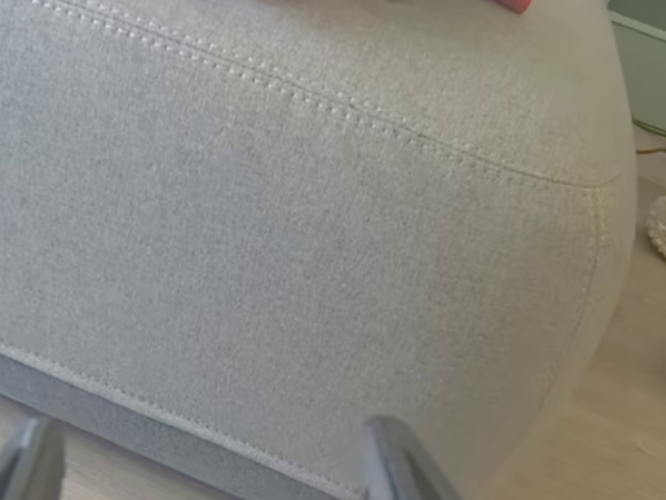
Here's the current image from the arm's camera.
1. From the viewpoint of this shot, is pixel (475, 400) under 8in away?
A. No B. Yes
A
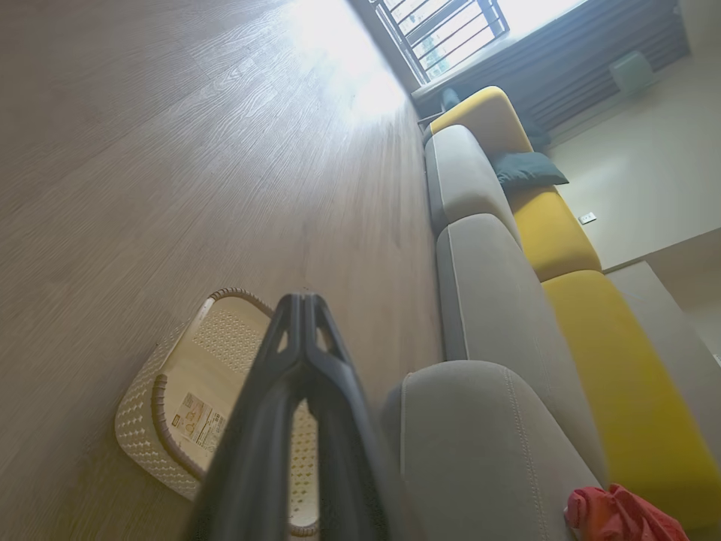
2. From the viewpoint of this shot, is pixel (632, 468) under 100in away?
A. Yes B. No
A
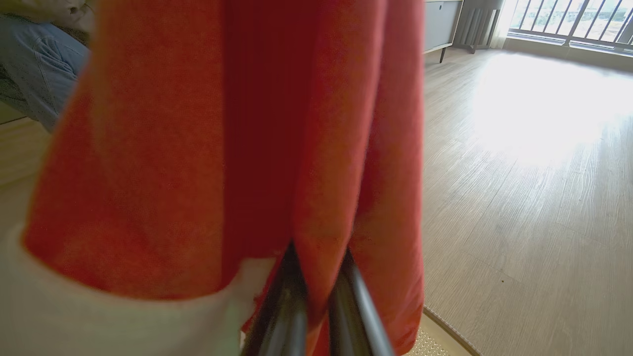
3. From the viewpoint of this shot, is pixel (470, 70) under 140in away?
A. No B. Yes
B
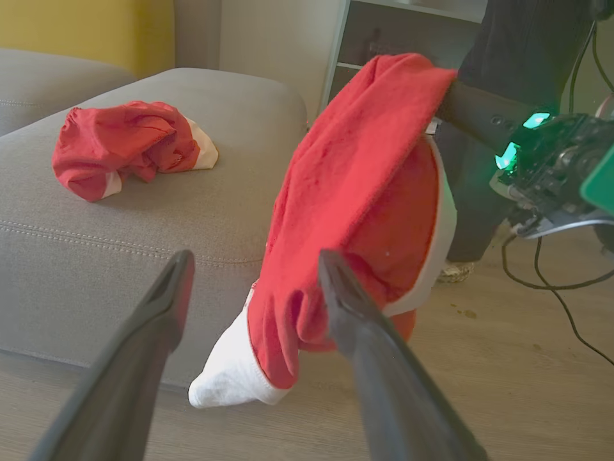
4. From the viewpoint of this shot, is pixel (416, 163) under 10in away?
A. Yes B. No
A
